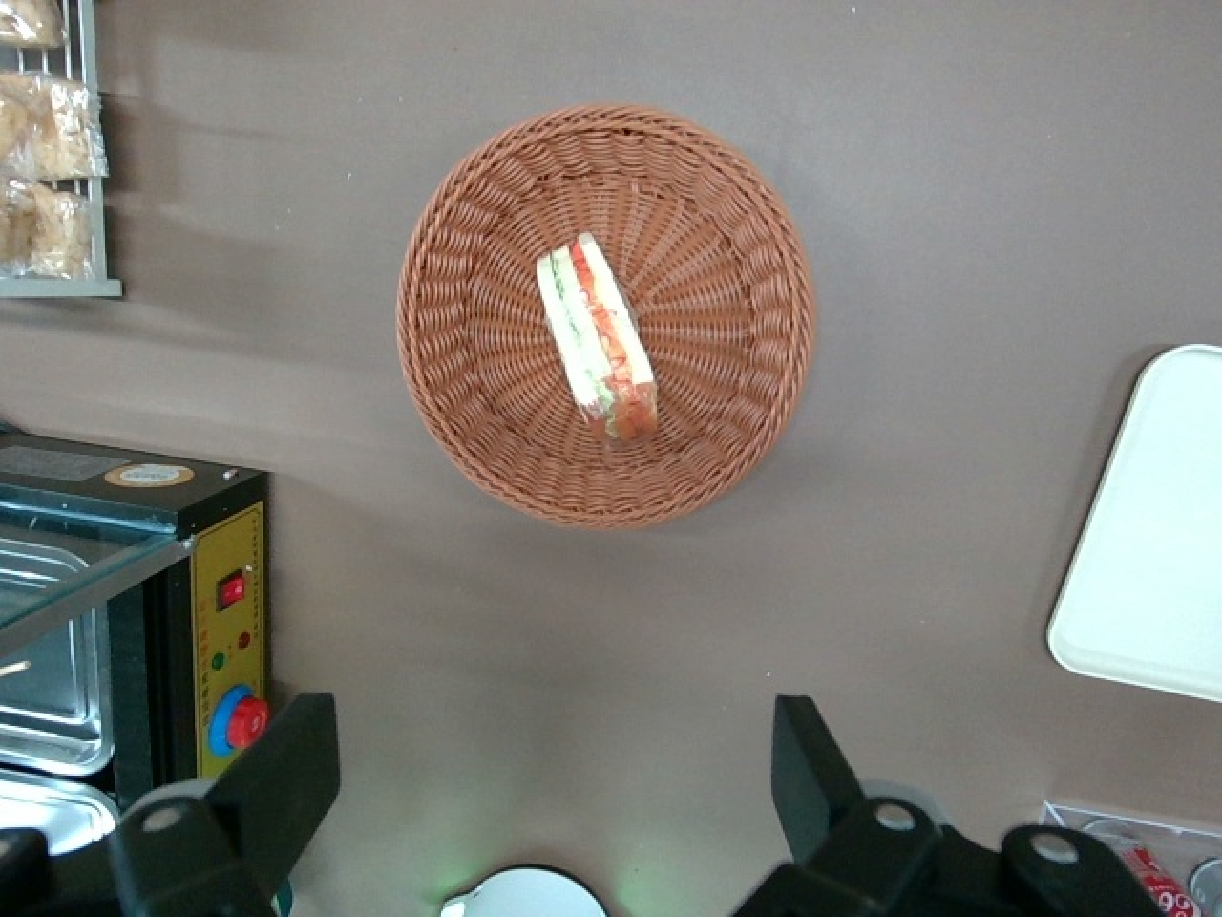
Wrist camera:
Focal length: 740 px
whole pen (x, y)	not in the image
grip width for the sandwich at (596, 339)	51 mm
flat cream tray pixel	(1156, 533)
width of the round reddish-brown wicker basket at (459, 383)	290 mm
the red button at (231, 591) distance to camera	609 mm
